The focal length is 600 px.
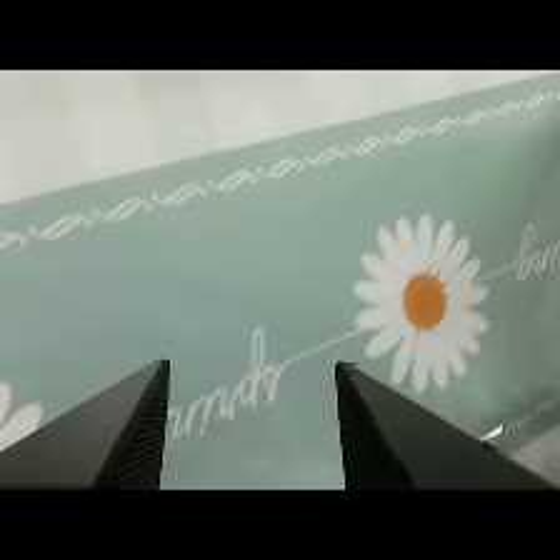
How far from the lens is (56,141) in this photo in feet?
1.04

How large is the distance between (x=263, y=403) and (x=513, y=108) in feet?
1.01

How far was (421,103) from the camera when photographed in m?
0.43

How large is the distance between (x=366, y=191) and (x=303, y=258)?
0.225ft

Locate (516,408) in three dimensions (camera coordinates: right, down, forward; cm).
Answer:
(19.6, 9.1, 46.0)

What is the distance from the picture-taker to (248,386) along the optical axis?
0.36m

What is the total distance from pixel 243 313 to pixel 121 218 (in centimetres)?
9.1

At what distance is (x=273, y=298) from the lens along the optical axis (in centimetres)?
37.1

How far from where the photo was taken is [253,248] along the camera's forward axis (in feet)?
1.21

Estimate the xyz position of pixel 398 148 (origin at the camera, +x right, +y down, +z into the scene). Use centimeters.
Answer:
(9.6, -9.9, 42.0)

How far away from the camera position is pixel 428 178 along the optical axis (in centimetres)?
43.1

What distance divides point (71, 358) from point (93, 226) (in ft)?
0.24

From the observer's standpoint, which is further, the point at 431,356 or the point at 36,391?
the point at 431,356

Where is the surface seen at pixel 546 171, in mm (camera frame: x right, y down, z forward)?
(231, -96, 486)

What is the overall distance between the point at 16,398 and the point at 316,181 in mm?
220

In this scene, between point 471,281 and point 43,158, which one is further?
point 471,281

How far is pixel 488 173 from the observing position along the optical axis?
458 millimetres

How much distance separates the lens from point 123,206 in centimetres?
33.3

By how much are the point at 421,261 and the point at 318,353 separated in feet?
0.35

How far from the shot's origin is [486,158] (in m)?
0.46

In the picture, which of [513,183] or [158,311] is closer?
[158,311]
